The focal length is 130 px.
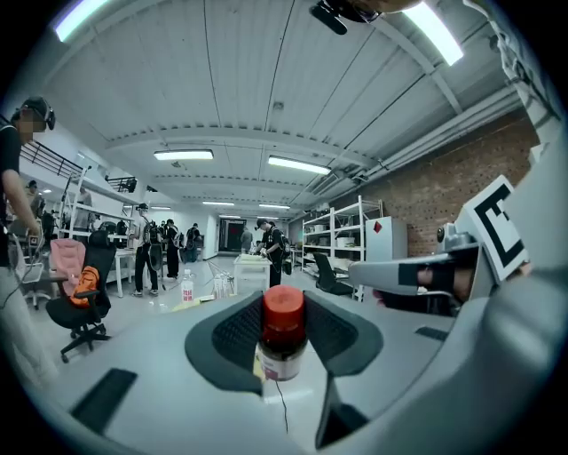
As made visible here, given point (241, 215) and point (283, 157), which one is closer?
point (283, 157)

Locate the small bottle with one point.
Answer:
(282, 333)

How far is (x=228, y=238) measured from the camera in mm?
5423

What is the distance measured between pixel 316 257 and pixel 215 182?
3430 millimetres

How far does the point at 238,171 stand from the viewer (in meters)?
3.288

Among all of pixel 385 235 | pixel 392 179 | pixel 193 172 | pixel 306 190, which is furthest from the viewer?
pixel 306 190

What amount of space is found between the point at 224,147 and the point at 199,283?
310.3cm

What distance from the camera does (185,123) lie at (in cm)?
155.4

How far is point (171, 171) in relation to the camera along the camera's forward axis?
9.743 feet

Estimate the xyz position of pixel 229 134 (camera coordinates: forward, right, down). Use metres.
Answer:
(1.807, -0.868, -1.480)

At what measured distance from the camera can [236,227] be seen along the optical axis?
18.266 feet

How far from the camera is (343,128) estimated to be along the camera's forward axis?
70.08 inches

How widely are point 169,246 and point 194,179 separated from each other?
2045 mm

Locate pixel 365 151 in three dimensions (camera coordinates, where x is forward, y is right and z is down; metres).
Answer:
(2.258, 1.648, -1.533)

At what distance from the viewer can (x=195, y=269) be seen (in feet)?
12.864

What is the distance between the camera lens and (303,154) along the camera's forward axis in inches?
100.92

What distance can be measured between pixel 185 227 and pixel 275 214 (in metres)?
3.830

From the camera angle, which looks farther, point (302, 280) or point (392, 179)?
point (302, 280)
